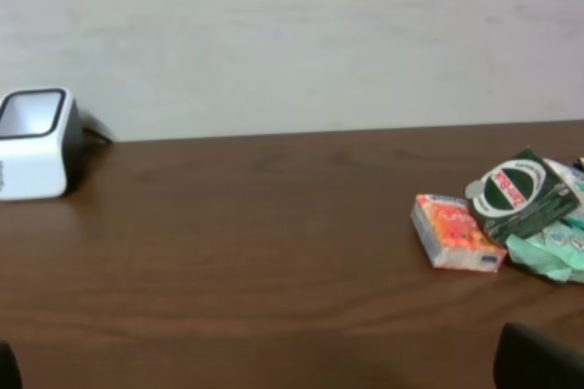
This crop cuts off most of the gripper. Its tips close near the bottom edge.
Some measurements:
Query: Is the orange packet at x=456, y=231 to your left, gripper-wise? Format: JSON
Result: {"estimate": false}
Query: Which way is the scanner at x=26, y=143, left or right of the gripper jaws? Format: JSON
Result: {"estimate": "left"}
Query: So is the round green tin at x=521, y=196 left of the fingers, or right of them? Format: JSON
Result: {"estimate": "right"}
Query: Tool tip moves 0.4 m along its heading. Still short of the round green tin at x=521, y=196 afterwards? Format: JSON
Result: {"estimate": false}
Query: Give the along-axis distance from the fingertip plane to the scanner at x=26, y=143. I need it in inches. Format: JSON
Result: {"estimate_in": 14.8}
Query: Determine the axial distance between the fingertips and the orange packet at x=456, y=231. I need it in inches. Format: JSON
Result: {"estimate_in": 9.9}
